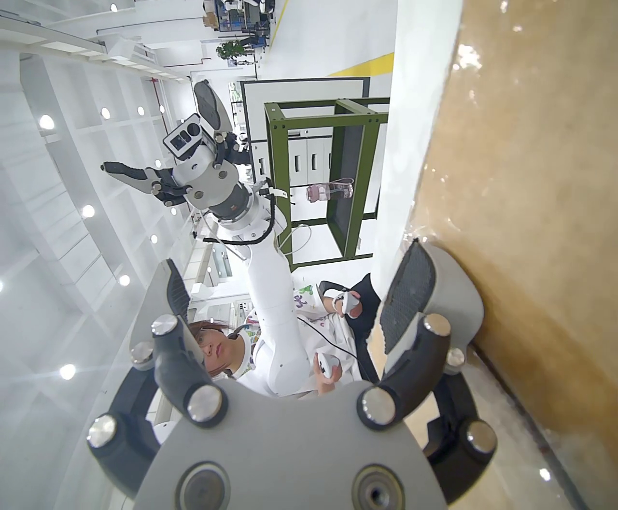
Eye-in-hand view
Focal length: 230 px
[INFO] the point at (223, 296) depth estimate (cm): 614
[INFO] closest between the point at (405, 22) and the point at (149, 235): point at (405, 22)
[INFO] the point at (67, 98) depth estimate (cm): 391
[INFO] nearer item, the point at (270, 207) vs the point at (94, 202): point at (270, 207)
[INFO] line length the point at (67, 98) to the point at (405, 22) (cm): 626
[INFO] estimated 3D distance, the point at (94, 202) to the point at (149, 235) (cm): 160
